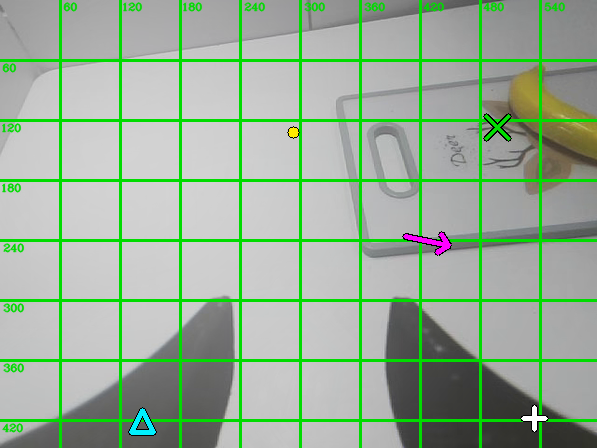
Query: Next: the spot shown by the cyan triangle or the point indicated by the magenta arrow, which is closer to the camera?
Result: the spot shown by the cyan triangle
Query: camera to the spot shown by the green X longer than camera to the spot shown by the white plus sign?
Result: yes
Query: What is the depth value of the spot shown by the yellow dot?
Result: approx. 52.7 centimetres
